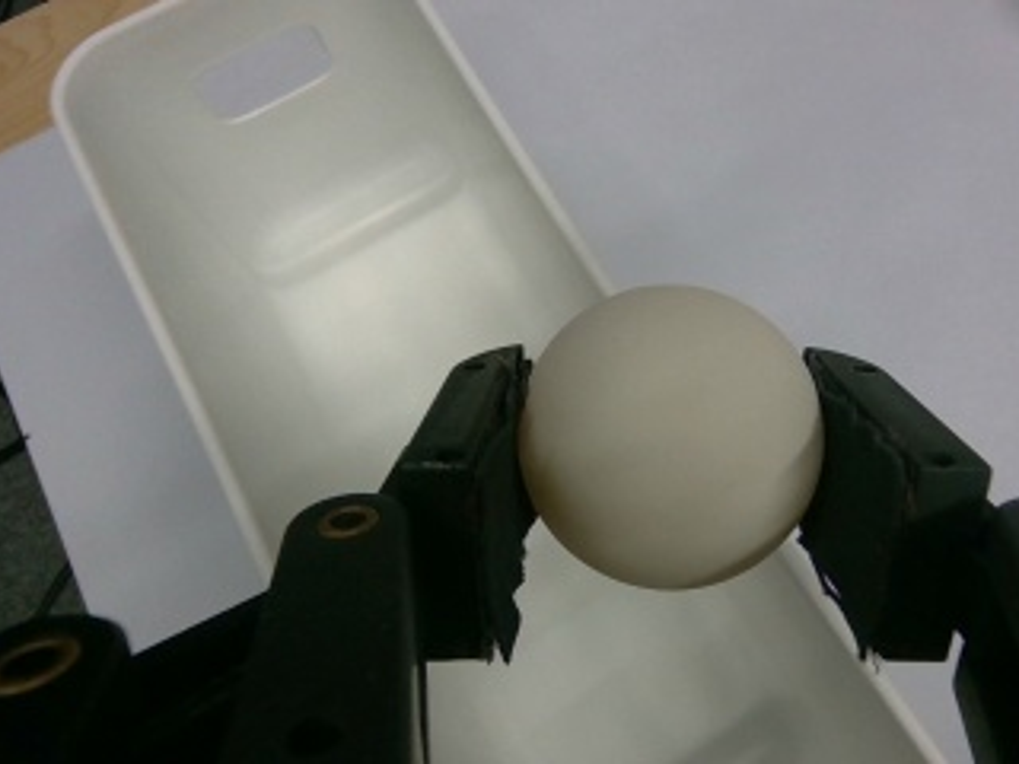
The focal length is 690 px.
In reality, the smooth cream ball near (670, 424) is 3.8 centimeters wide.
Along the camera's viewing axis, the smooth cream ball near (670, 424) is 8.1 centimeters out.
